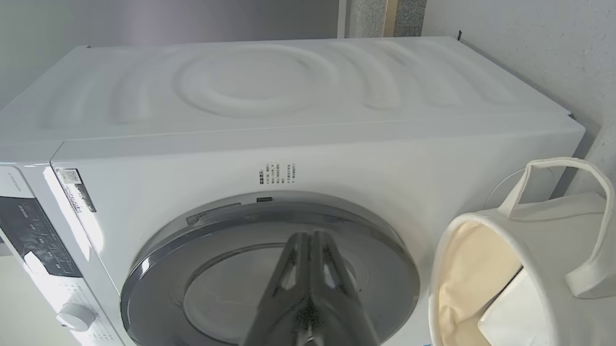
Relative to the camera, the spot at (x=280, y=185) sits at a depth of 47.0 cm.
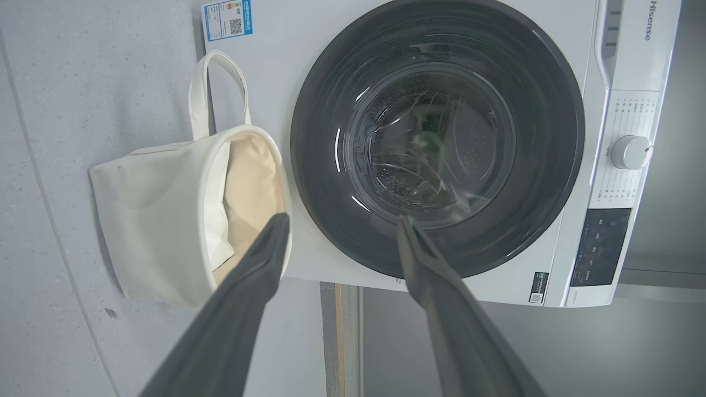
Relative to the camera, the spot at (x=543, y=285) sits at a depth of 42.3 cm.
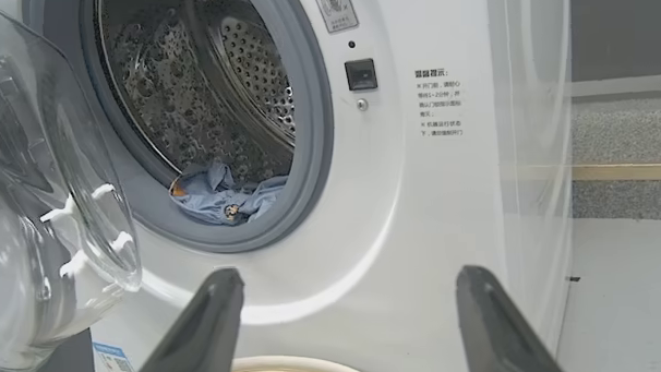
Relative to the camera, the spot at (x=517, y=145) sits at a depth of 41.3 cm.
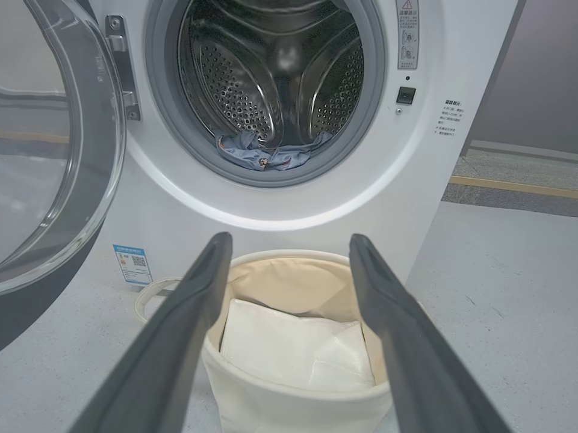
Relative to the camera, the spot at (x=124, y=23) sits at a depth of 37.8 cm.
